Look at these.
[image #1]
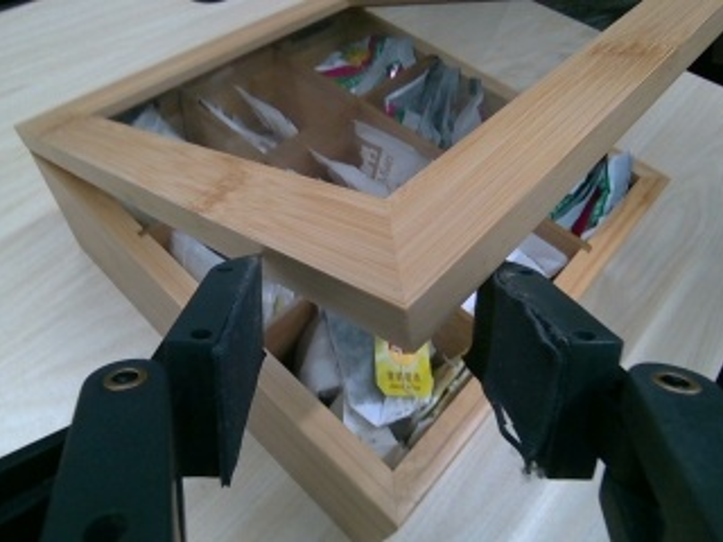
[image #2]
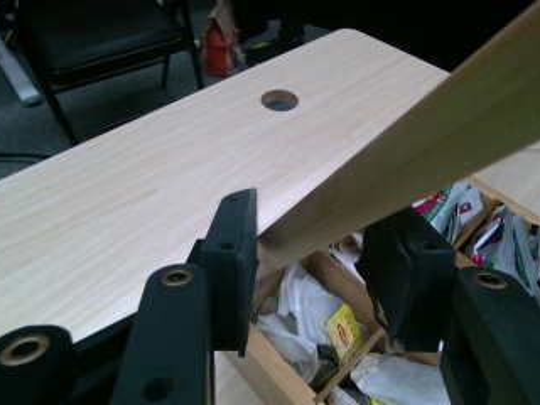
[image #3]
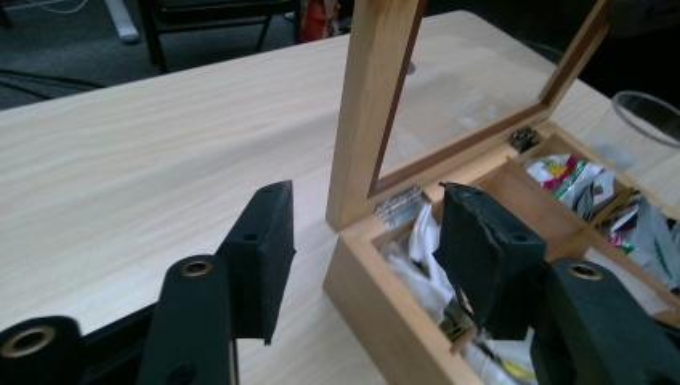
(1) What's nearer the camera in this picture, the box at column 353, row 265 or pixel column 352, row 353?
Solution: The box at column 353, row 265.
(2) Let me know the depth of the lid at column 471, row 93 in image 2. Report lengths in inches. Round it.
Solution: 2 inches.
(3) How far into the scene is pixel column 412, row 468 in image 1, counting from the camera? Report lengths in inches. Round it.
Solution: 6 inches.
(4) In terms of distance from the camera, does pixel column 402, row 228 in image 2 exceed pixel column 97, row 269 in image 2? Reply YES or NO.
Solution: NO.
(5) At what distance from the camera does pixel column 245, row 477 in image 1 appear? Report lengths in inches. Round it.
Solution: 9 inches.
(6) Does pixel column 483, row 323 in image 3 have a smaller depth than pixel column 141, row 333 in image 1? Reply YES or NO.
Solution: YES.
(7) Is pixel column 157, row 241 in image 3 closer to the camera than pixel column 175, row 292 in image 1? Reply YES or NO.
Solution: NO.
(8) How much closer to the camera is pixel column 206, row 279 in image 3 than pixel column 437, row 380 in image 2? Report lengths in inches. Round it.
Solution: 5 inches.
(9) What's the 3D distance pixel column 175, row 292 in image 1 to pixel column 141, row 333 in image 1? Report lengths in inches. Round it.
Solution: 3 inches.
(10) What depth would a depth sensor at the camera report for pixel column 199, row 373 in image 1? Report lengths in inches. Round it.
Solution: 3 inches.
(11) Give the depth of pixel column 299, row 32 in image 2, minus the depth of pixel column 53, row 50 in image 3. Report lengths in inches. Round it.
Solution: 14 inches.
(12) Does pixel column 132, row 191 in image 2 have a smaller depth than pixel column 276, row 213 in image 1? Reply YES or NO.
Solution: NO.
